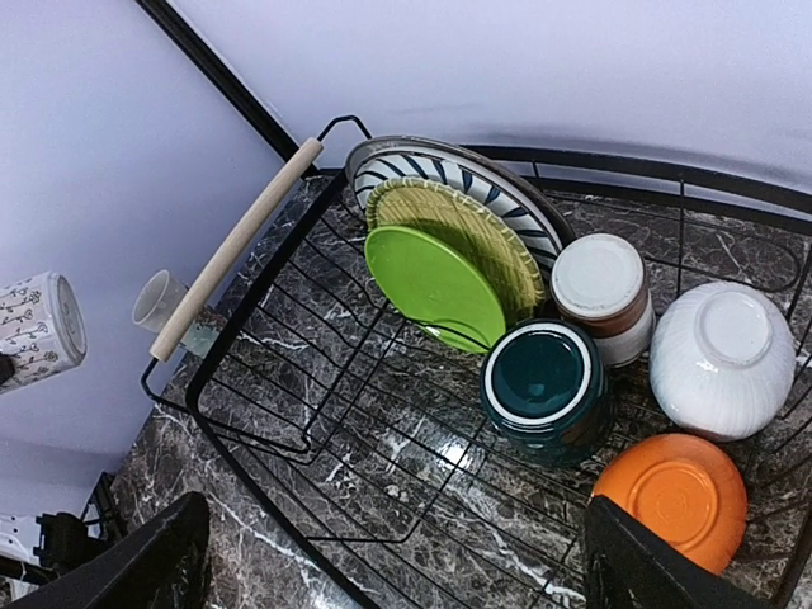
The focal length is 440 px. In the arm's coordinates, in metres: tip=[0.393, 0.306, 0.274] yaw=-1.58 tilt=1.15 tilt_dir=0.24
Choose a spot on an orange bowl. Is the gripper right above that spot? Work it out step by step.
Orange bowl: pixel (673, 481)
Where the gripper would land: (561, 555)
Gap right in the picture ≈ 0.085 m
Gap up in the picture ≈ 0.027 m
Picture right, in the arm's axes = (cos(yaw), sin(yaw)) = (cos(-1.58), sin(-1.58)) = (-0.009, -1.000)
Picture up, in the arm's axes = (-sin(yaw), cos(yaw)) = (1.000, -0.009)
Move = gap right * picture right + gap up * picture up = 0.085 * (-0.009, -1.000) + 0.027 * (1.000, -0.009) = (0.026, -0.085) m
Goal = tip + move = (0.393, 0.306) + (0.026, -0.085) = (0.419, 0.221) m
Distance to move = sqrt(0.026^2 + (-0.085)^2) = 0.089 m
Lined up (within 0.02 m)? 0.089 >= 0.02, so no
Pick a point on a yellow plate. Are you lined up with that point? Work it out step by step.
Yellow plate: pixel (433, 208)
Where the gripper would land: (561, 555)
Gap right in the picture ≈ -0.031 m
Gap up in the picture ≈ 0.252 m
Picture right, in the arm's axes = (cos(yaw), sin(yaw)) = (cos(-1.58), sin(-1.58)) = (-0.009, -1.000)
Picture up, in the arm's axes = (-sin(yaw), cos(yaw)) = (1.000, -0.009)
Move = gap right * picture right + gap up * picture up = -0.031 * (-0.009, -1.000) + 0.252 * (1.000, -0.009) = (0.252, 0.029) m
Goal = tip + move = (0.393, 0.306) + (0.252, 0.029) = (0.645, 0.335) m
Distance to move = sqrt(0.252^2 + 0.029^2) = 0.254 m
Lined up (within 0.02 m)? 0.254 >= 0.02, so no
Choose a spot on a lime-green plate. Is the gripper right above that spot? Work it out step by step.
Lime-green plate: pixel (438, 291)
Where the gripper would land: (561, 555)
Gap right in the picture ≈ -0.064 m
Gap up in the picture ≈ 0.236 m
Picture right, in the arm's axes = (cos(yaw), sin(yaw)) = (cos(-1.58), sin(-1.58)) = (-0.009, -1.000)
Picture up, in the arm's axes = (-sin(yaw), cos(yaw)) = (1.000, -0.009)
Move = gap right * picture right + gap up * picture up = -0.064 * (-0.009, -1.000) + 0.236 * (1.000, -0.009) = (0.237, 0.062) m
Goal = tip + move = (0.393, 0.306) + (0.237, 0.062) = (0.630, 0.368) m
Distance to move = sqrt(0.237^2 + 0.062^2) = 0.245 m
Lined up (within 0.02 m)? 0.245 >= 0.02, so no
